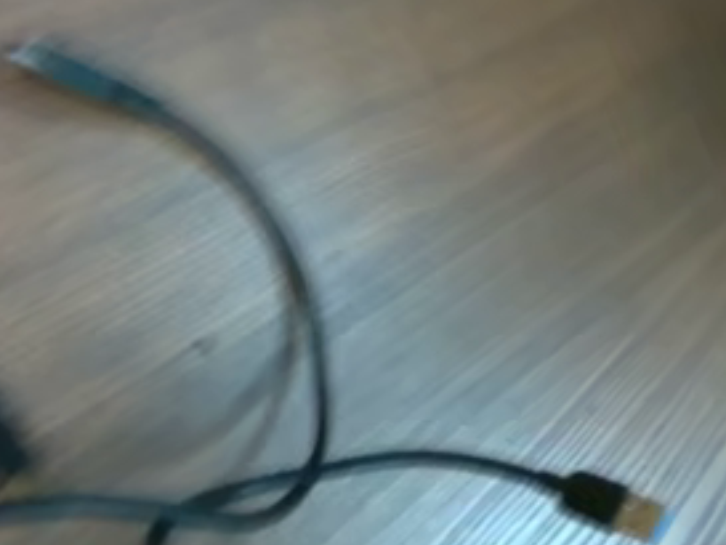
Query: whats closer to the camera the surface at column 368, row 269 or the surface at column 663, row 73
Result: surface at column 368, row 269
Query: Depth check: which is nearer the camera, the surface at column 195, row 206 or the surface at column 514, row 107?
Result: surface at column 195, row 206
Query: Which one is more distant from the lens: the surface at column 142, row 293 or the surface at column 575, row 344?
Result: surface at column 575, row 344
